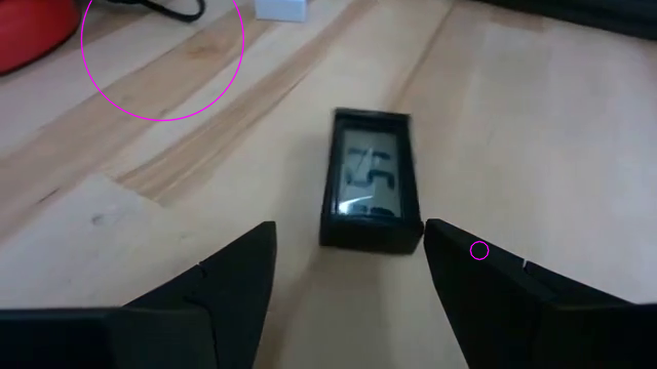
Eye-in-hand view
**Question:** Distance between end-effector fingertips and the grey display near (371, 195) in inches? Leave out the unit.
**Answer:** 0.7

